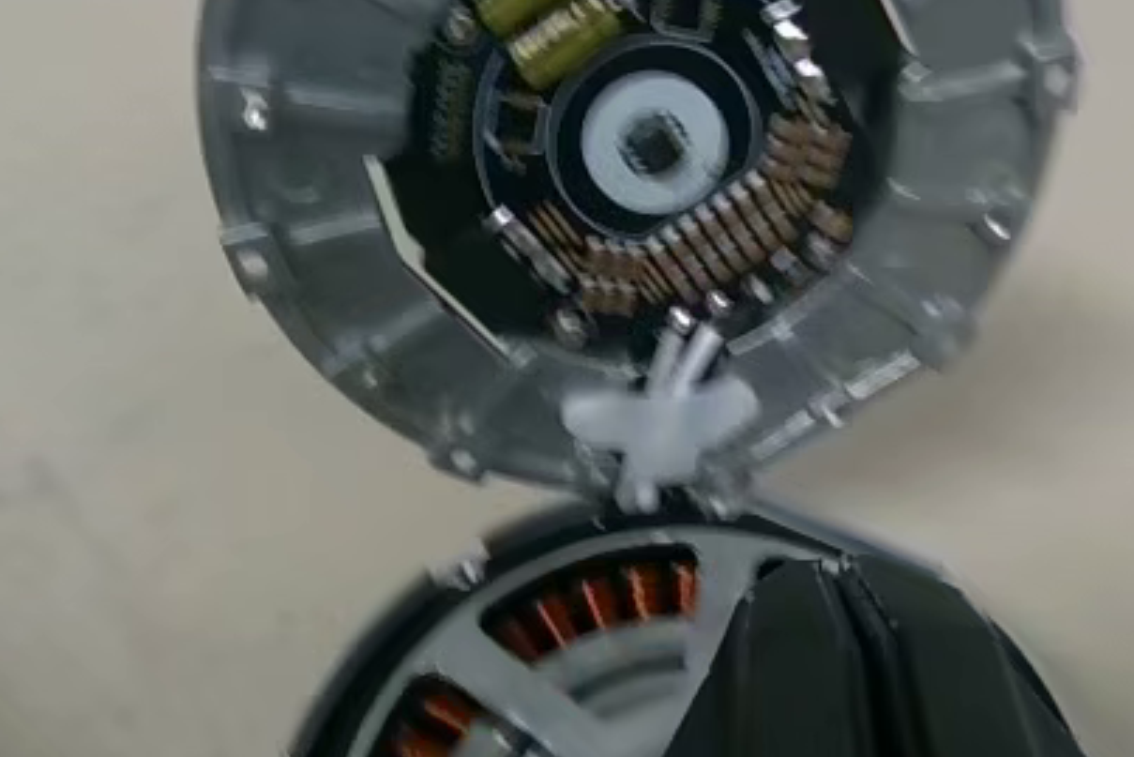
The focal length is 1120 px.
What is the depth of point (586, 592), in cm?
14.6
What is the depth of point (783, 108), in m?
0.13
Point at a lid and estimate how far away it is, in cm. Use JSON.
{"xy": [626, 116], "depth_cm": 12.4}
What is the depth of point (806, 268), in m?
0.14
